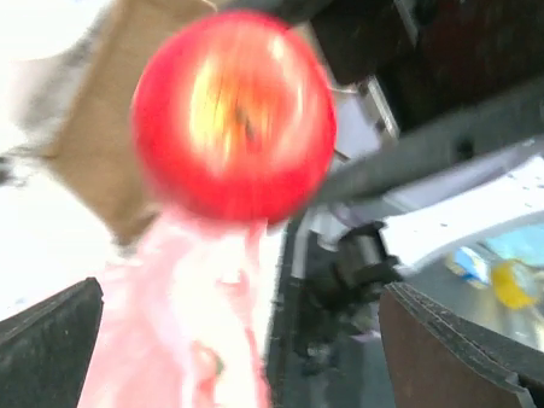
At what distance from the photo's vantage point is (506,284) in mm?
928

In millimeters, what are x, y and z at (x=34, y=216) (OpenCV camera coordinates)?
(-250, 13, 490)

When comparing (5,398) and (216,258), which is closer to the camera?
(5,398)

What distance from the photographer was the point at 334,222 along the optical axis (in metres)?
0.754

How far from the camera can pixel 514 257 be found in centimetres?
97.7

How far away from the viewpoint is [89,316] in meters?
0.134

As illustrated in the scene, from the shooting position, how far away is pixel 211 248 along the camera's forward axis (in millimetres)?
389

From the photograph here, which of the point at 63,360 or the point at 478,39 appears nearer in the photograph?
the point at 63,360

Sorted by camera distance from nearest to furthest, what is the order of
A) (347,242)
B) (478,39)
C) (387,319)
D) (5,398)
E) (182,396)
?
(5,398)
(387,319)
(478,39)
(182,396)
(347,242)

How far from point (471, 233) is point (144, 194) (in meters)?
0.350

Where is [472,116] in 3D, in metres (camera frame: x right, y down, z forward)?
(0.074, -0.032, 0.178)

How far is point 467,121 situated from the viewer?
0.585 ft

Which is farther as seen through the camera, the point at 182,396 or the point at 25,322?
the point at 182,396

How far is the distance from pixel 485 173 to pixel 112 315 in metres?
0.410

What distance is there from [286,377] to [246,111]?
1.553 ft

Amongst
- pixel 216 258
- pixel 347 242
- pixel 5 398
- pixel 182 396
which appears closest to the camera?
pixel 5 398

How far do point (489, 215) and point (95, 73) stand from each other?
423 millimetres

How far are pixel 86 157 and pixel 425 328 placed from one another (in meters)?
0.468

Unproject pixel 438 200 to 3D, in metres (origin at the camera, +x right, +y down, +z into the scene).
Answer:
(0.192, -0.003, 0.549)

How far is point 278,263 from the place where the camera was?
651 mm

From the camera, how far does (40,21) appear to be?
0.634 meters

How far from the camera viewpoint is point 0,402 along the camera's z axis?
3.39 inches

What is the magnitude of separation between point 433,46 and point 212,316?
27.3 cm
